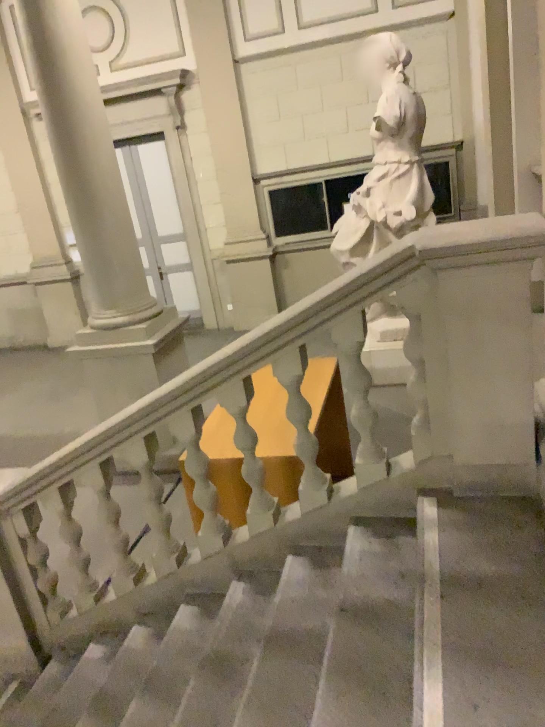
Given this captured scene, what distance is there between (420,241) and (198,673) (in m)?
1.90

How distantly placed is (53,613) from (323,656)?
6.66 ft

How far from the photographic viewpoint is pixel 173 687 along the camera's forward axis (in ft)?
8.04

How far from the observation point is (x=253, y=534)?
291 cm

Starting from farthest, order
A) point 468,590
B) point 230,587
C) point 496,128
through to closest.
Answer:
point 496,128, point 230,587, point 468,590

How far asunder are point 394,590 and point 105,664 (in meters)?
1.71

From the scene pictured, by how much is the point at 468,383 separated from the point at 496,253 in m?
0.50

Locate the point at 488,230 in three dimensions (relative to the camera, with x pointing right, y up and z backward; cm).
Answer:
(78, 45, -217)

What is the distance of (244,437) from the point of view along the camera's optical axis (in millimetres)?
2719

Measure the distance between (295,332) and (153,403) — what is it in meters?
0.75

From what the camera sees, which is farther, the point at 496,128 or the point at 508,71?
the point at 496,128

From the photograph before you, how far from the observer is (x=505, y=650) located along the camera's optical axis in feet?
5.60

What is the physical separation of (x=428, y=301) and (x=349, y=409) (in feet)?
1.95

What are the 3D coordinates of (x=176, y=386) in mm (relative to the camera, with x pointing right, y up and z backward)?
(-422, -136, -2686)

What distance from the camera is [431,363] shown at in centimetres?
233

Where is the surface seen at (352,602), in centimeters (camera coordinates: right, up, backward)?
(30, -91, -223)

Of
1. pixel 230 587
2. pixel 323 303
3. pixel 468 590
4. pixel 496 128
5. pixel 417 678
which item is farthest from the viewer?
pixel 496 128

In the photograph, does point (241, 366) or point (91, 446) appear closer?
point (241, 366)

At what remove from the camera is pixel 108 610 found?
327cm

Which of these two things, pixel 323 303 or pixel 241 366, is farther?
pixel 241 366

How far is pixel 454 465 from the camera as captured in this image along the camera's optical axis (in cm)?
243

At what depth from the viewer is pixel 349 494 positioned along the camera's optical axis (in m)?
2.66

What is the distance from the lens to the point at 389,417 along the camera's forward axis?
8.32ft
